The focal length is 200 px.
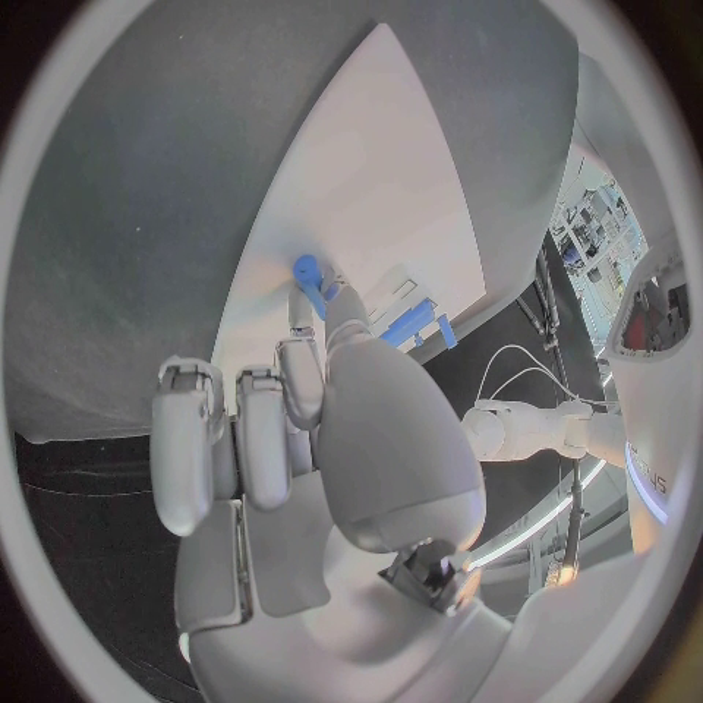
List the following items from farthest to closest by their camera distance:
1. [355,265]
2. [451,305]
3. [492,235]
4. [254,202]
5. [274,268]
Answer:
[451,305], [492,235], [355,265], [274,268], [254,202]

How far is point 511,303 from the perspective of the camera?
58.0 cm

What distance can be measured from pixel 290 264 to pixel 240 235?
0.106ft

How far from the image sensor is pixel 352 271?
0.442 feet

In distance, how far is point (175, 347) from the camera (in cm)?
12.0

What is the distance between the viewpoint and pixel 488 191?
0.111 metres

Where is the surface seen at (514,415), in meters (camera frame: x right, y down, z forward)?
(0.395, 0.120, 0.350)

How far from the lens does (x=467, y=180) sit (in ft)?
0.321

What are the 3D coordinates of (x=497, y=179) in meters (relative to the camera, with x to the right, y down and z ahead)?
(0.117, -0.106, 0.103)

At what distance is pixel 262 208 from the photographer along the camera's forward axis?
0.249 ft

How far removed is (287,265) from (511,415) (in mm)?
512

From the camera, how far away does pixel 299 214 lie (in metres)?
0.085

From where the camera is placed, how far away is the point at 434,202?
10.6 centimetres

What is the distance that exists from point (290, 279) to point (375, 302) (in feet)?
0.258

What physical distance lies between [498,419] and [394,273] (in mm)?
392

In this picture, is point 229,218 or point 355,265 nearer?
point 229,218

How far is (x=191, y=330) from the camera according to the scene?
0.116 meters

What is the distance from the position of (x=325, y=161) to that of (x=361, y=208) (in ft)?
0.103

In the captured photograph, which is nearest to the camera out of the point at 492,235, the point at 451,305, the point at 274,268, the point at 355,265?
the point at 274,268

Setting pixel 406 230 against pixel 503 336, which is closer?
pixel 406 230

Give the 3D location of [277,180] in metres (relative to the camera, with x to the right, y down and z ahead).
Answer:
(-0.028, -0.057, 0.068)

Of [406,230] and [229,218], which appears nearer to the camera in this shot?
[229,218]
